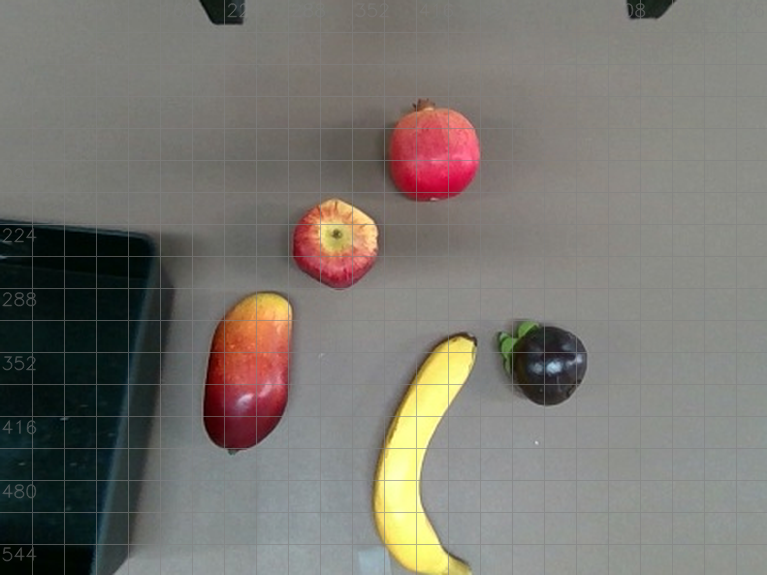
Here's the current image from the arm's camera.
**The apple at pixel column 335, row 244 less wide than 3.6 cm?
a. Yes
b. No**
b

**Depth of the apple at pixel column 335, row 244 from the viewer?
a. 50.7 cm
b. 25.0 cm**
a

